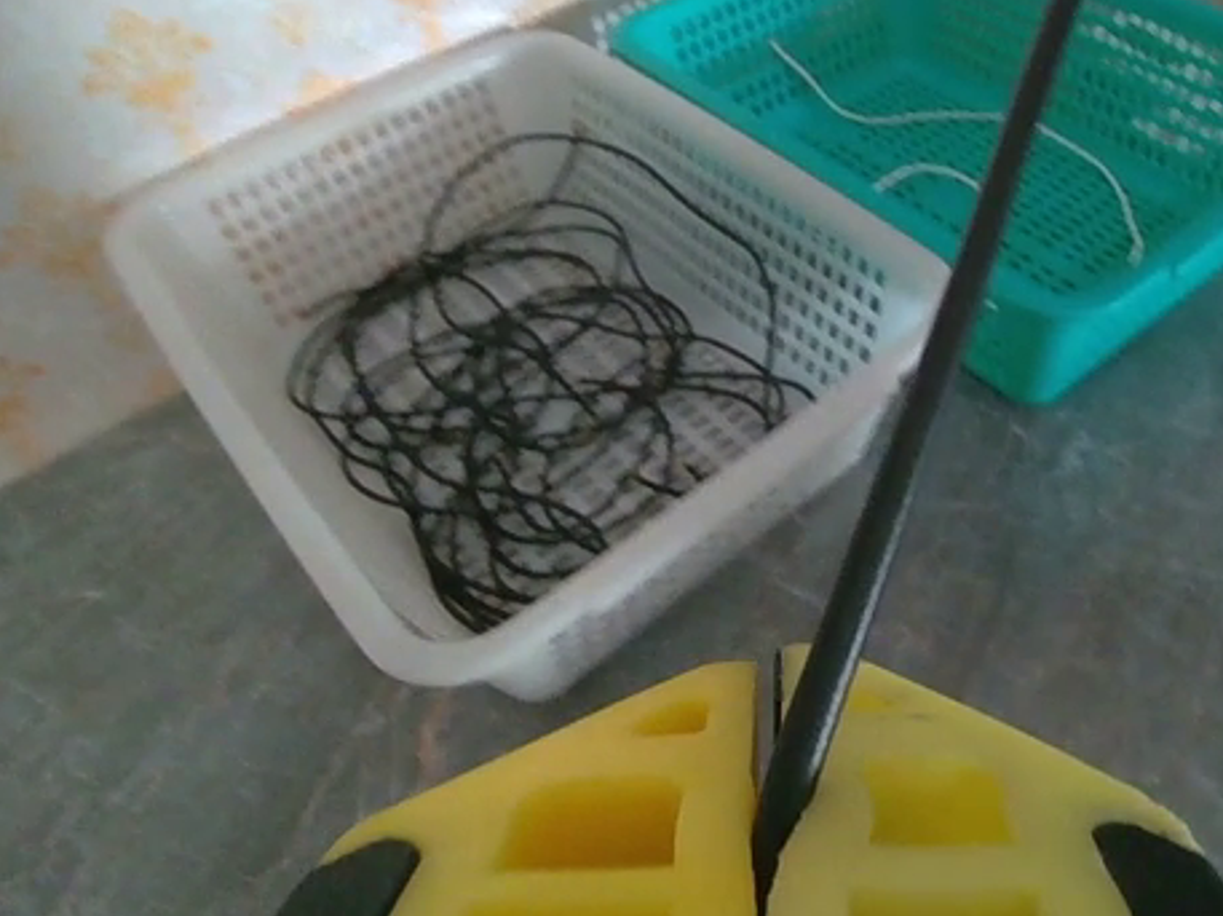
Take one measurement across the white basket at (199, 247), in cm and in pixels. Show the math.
Real span ≈ 26.6 cm
Edges: (266, 508), (745, 138)
Span in the image = √((745 − 266)² + (508 − 138)²) = 605 px
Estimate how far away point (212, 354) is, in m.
0.446
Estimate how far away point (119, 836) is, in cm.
39.5
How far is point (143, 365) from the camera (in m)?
0.571
